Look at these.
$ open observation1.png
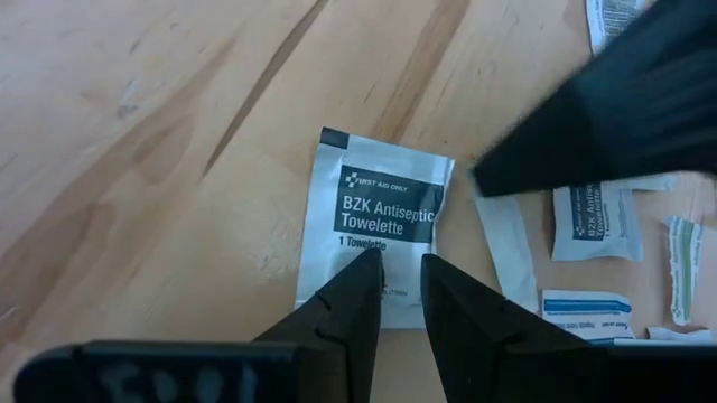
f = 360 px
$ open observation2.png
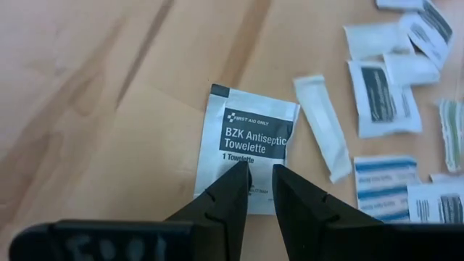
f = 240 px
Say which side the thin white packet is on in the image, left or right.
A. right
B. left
A
